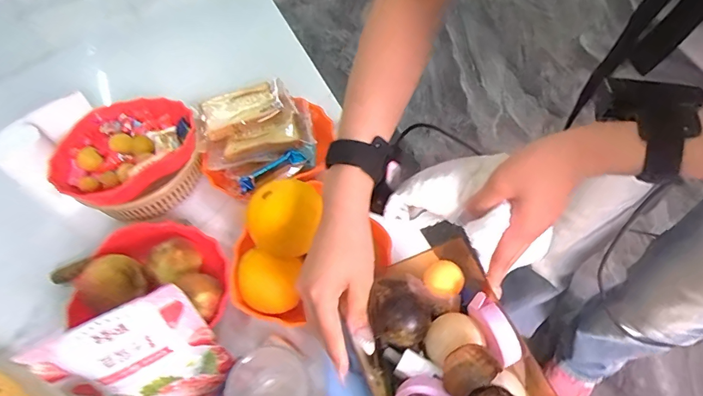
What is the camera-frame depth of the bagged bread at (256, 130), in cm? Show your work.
Opposite edges: (198, 151), (308, 112)
Real size parallel to the image plane ≈ 18.2 cm
Apparent size = √((308 − 198)² + (151 − 112)²) = 117 px
Focal length ≈ 430 px
Depth = focal length × real size / apparent size = 430 × 18.2 / 117 = 66.9 cm
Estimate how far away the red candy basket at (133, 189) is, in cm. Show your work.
Opposite edges: (48, 162), (200, 162)
Real size parallel to the image plane ≈ 23.3 cm
Apparent size = 200 − 48 = 152 px
Depth = focal length × real size / apparent size = 430 × 23.3 / 152 = 65.9 cm
